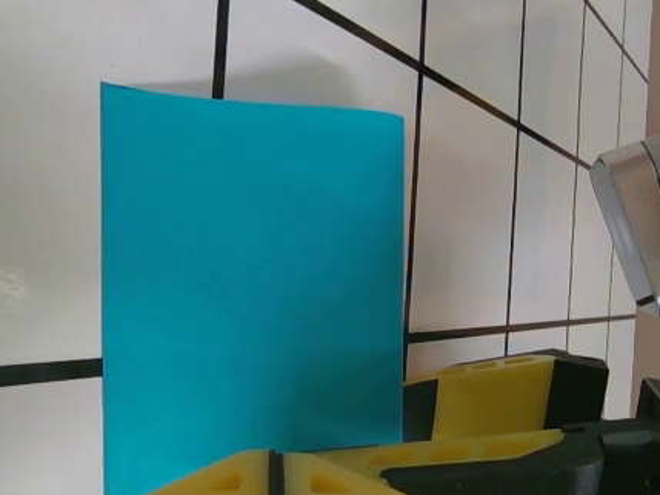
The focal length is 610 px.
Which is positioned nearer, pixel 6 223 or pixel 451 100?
pixel 6 223

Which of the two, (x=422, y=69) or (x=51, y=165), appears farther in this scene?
(x=422, y=69)

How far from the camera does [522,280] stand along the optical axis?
0.32 m

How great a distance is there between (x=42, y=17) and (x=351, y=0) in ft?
0.35

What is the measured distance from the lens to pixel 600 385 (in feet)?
0.66

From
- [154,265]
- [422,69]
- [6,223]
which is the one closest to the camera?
[6,223]

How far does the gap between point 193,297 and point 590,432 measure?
0.09 meters

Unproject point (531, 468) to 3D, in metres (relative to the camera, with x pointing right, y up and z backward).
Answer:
(0.036, -0.040, -0.113)

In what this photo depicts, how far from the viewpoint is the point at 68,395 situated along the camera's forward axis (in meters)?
0.12

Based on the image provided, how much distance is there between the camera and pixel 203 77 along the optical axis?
0.14 metres

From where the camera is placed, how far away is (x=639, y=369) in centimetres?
57.2

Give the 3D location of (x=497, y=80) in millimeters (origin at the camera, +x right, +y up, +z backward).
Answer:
(76, 76, -289)

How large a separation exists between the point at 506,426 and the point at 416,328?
0.05 meters

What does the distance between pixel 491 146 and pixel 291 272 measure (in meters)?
0.16

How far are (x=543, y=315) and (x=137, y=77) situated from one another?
284 mm

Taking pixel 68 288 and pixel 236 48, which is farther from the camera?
pixel 236 48

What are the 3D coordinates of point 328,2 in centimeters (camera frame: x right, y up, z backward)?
(-0.1, 7.3, -18.4)

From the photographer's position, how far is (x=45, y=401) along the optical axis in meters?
0.11

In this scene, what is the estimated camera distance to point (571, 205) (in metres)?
0.39

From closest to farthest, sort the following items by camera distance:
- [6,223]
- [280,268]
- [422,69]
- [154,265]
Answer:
[6,223] < [154,265] < [280,268] < [422,69]

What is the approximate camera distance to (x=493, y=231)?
28.9 centimetres

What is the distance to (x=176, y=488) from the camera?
3.00 inches

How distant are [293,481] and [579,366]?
151mm
